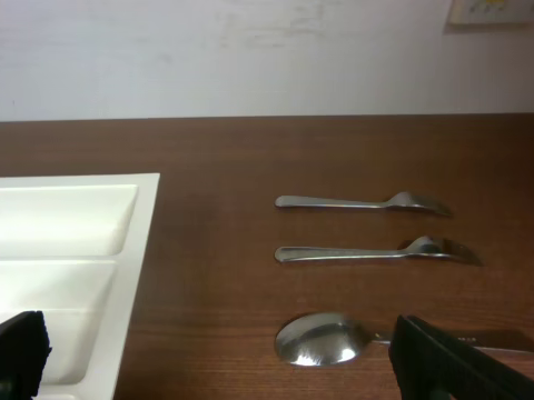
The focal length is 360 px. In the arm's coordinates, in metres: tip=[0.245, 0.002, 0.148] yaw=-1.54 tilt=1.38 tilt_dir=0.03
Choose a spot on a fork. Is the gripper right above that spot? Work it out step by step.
Fork: at (427, 248)
Going straight down, the gripper lands: below the image
Error right in the image ~ 0.196 m
Error up in the image ~ 0.192 m
Image right, in the arm's axes = (cos(yaw), sin(yaw)) = (cos(-1.54), sin(-1.54)) = (0.031, -1.000)
Image up, in the arm's axes = (-sin(yaw), cos(yaw)) = (1.000, 0.031)
Move = error right * image right + error up * image up = 0.196 * (0.031, -1.000) + 0.192 * (1.000, 0.031) = (0.198, -0.190) m
Goal = tip + move = (0.245, 0.002) + (0.198, -0.190) = (0.443, -0.188) m
Distance to move = sqrt(0.198**2 + (-0.190)**2) = 0.274 m
Lined up (within 0.02 m)? 0.274 >= 0.02, so no
